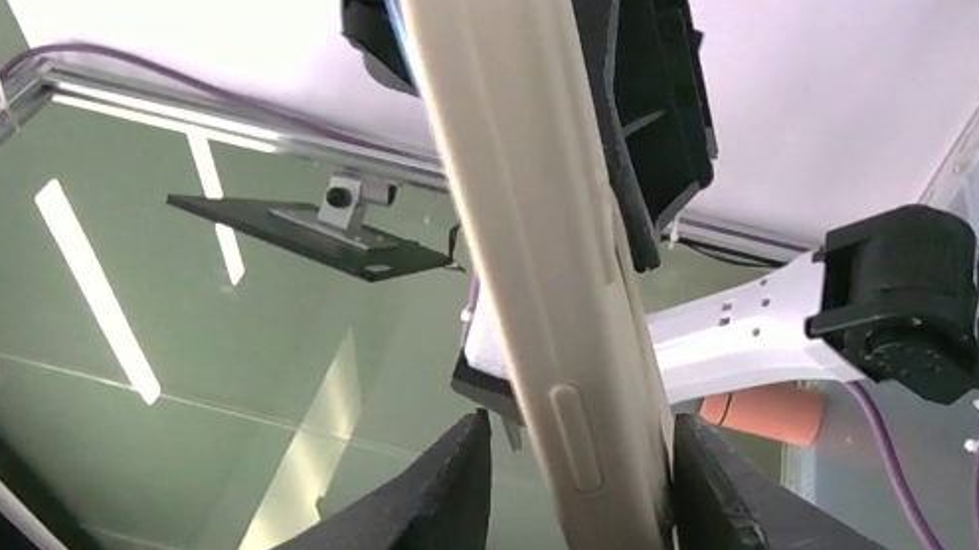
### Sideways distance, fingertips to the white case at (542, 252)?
The lateral move that lines the hand up with the white case at (542, 252) is 0.004 m left.

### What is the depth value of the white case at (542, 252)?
The white case at (542, 252) lies at roughly 0.084 m from the camera.

